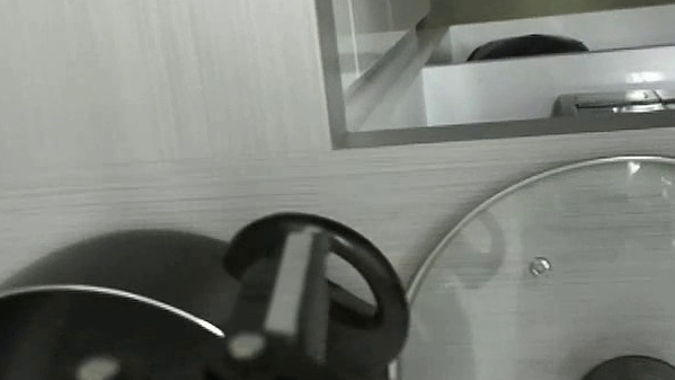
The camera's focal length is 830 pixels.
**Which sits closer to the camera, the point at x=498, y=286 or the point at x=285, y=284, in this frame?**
the point at x=285, y=284

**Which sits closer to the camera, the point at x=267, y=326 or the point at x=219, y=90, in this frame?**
the point at x=267, y=326

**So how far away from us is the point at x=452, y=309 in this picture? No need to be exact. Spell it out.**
seventeen inches

